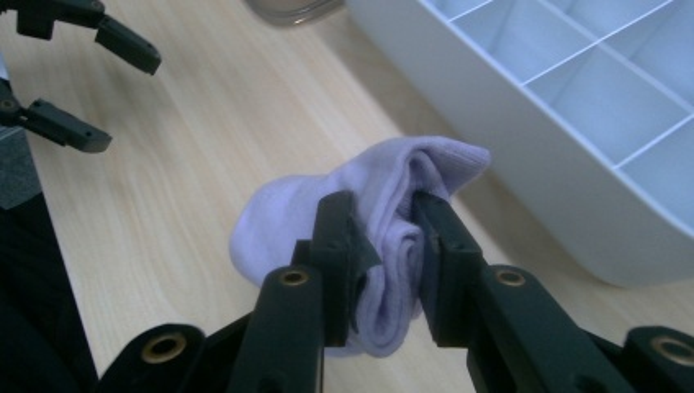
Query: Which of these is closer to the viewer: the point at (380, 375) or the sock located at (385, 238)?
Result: the sock located at (385, 238)
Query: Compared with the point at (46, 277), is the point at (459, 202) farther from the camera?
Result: no
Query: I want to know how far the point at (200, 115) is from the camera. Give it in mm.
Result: 270 millimeters
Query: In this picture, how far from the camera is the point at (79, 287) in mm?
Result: 224 millimeters
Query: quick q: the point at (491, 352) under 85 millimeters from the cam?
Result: yes
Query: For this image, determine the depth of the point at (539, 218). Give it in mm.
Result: 212 millimeters
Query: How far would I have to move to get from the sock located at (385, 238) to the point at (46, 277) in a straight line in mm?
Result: 390 millimeters
